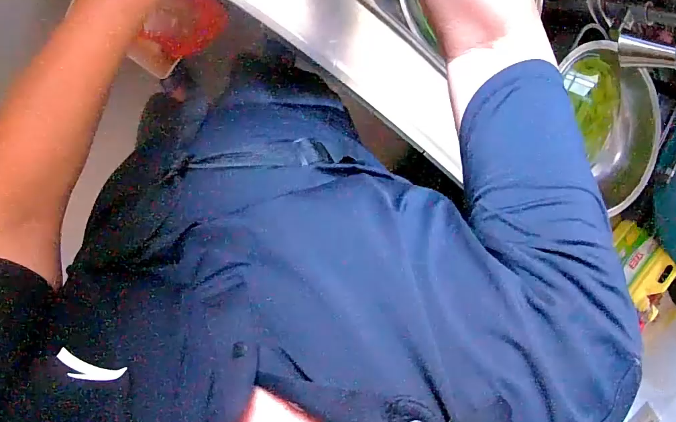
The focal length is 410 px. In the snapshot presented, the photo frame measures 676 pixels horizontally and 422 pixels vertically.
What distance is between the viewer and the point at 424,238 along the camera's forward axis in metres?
0.245

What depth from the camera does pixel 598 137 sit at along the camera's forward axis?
2.416 ft

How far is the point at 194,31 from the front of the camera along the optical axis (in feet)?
1.918

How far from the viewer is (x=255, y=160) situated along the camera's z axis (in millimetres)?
306

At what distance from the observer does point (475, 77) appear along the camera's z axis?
0.284 m

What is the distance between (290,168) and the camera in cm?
30.5

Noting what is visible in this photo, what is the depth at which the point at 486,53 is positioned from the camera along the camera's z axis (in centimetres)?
27.4

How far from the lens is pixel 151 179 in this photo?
0.290 meters

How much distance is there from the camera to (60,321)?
19.6 centimetres
